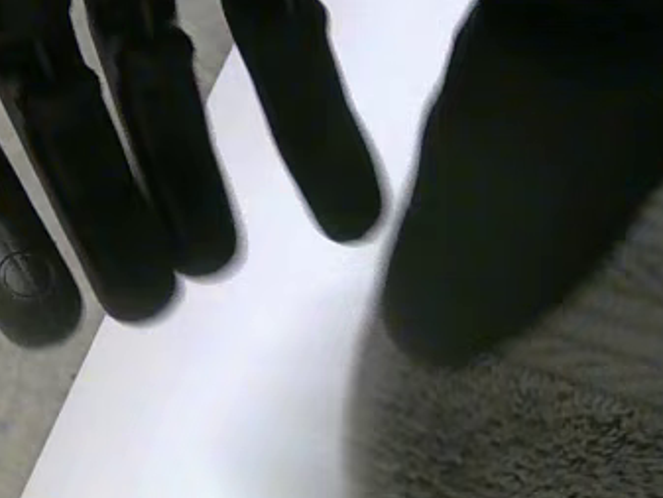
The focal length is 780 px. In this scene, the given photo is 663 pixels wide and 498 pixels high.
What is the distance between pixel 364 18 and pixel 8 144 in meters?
0.235

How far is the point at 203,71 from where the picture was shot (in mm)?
556

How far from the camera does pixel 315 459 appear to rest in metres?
0.292

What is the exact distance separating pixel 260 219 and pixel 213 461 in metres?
0.134

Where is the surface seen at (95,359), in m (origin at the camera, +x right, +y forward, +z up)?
(-0.152, 0.481, -0.070)

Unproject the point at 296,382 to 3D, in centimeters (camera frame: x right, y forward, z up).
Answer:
(-1.5, 32.2, -5.6)

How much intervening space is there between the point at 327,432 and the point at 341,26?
0.791 ft

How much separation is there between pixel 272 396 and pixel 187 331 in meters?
0.102

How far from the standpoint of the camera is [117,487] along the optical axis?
0.389m

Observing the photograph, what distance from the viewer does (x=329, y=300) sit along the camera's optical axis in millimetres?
333

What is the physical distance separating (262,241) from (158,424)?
0.110m

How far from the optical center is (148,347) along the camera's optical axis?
441 mm

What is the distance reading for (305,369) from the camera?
0.322 metres

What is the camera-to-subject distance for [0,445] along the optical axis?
18.23 inches

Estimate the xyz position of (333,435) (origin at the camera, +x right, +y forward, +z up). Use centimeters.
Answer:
(0.1, 29.0, -7.1)

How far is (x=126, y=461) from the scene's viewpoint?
396 millimetres

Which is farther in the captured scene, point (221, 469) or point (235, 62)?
point (235, 62)

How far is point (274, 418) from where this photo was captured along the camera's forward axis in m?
0.323

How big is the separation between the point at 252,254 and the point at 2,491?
0.769ft
